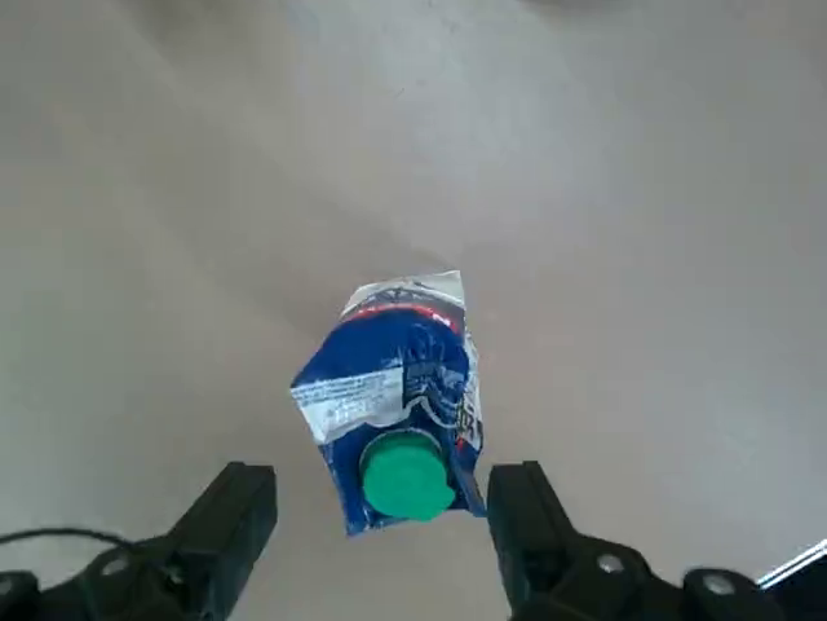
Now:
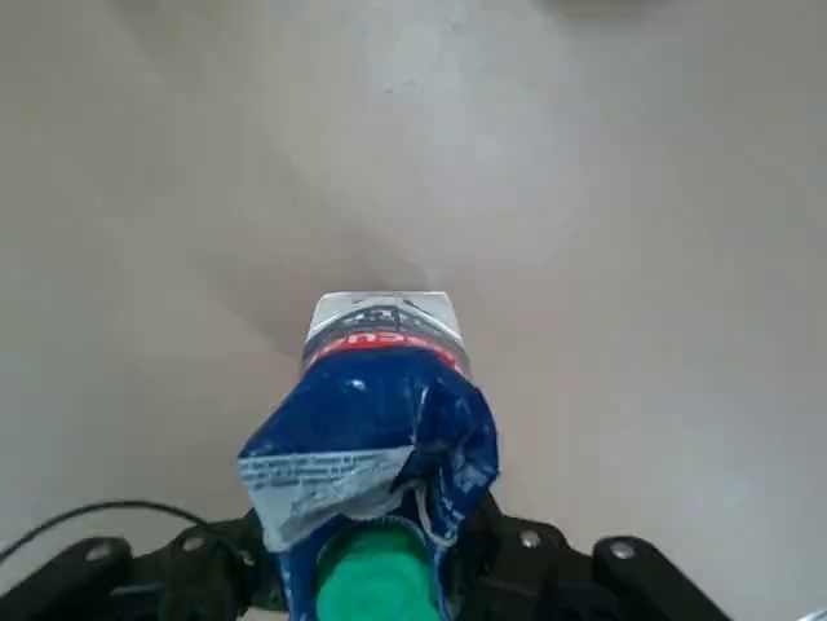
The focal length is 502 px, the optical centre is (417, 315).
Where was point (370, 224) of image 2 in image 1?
[391, 214]
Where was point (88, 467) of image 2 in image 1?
[160, 452]
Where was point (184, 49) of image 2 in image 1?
[217, 75]
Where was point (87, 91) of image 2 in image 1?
[137, 120]
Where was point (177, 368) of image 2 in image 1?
[231, 357]
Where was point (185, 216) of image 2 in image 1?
[228, 222]
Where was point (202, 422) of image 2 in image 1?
[256, 404]
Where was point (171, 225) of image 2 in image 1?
[217, 231]
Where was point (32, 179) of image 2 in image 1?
[96, 201]
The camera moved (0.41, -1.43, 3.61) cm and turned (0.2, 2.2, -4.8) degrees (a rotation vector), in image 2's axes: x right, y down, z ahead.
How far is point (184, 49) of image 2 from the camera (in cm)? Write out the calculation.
In image 1: (217, 75)
Lens distortion: small
Corrected for the turn = (217, 75) rotated by (-0.2, -2.2, 4.8) degrees = (216, 57)
Shift in x = 216 - 184 = 32 px
Pixels from centre = 216 - 417 = -201 px
Depth = (focal length * move right - pixels from centre * move ahead) / shift = (502 * 0.41 - (-201) * 3.61) / 32 = (205.82 - (-725.61)) / 32 = 931.43 / 32 = 29.1 cm
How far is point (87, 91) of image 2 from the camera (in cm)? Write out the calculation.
In image 1: (137, 120)
Lens distortion: small
Corrected for the turn = (137, 120) rotated by (-0.2, -2.2, 4.8) degrees = (129, 94)
Shift in x = 129 - 87 = 42 px
Pixels from centre = 129 - 417 = -288 px
Depth = (focal length * move right - pixels from centre * move ahead) / shift = (502 * 0.41 - (-288) * 3.61) / 42 = (205.82 - (-1039.68)) / 42 = 1245.5 / 42 = 29.7 cm
